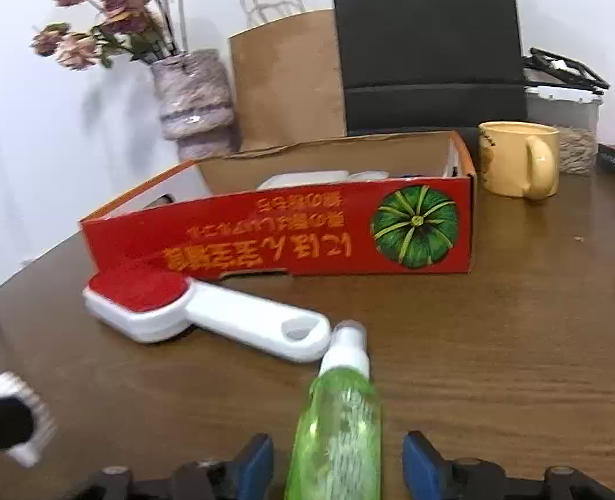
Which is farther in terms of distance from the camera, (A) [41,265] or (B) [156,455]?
(A) [41,265]

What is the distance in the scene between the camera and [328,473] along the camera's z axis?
0.11m

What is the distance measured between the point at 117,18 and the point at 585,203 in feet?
2.28

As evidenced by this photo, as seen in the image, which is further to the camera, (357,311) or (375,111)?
(375,111)

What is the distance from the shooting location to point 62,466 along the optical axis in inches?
7.05

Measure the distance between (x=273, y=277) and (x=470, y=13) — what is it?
1.473 feet

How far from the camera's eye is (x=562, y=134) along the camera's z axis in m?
0.51

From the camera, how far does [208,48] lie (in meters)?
0.68

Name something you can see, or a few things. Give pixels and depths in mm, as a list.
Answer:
- yellow mug [518, 164]: 425 mm
- brush [199, 312]: 263 mm
- green spray bottle [338, 445]: 120 mm

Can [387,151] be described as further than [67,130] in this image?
No

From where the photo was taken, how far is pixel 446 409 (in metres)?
0.18

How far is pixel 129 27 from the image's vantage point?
0.59 m

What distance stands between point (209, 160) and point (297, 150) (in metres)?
0.12

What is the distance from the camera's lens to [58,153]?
100.6 centimetres

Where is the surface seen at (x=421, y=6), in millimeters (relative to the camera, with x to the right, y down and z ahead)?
(144, -344, 512)

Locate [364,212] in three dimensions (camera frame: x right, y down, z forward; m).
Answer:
(0.038, -0.026, 0.289)

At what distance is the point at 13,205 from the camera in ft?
3.83

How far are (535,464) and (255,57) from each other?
0.71 metres
